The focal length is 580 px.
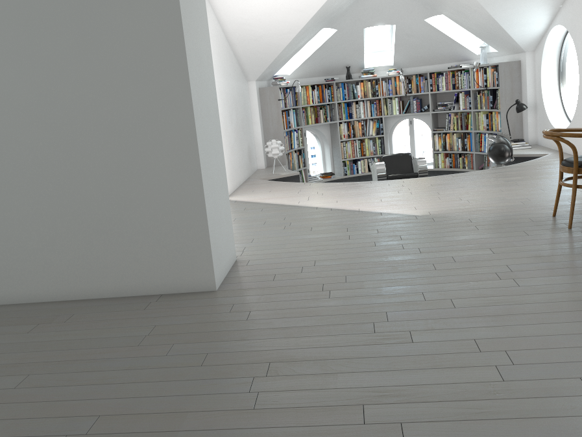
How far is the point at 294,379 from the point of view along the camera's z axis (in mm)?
2513

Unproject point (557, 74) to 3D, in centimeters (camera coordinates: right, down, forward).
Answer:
(409, -221, 874)

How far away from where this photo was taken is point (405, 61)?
1117 centimetres

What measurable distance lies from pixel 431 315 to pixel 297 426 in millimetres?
1145

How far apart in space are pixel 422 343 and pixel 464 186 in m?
4.05

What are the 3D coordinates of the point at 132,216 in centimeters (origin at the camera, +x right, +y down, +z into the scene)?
(-103, -1, 371)

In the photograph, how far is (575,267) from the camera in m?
3.51

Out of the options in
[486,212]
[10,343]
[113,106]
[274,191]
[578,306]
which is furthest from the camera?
[274,191]

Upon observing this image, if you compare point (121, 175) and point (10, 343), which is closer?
point (10, 343)

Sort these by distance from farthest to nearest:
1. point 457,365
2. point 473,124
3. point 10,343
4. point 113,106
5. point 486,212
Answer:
point 473,124 > point 486,212 > point 113,106 > point 10,343 > point 457,365

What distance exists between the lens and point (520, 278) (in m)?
3.42

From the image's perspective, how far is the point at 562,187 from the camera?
582 cm

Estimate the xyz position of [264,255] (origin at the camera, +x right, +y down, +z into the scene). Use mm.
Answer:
(-206, 285, 4474)

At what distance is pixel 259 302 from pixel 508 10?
6.23m

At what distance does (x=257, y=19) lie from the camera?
759 cm

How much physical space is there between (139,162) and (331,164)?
8.33 metres

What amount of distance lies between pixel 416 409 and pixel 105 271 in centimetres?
237

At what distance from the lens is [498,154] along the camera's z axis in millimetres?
7964

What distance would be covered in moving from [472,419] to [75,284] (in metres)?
2.74

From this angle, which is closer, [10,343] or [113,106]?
[10,343]

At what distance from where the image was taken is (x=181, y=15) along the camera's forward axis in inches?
134

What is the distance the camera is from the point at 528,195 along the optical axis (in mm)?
5633
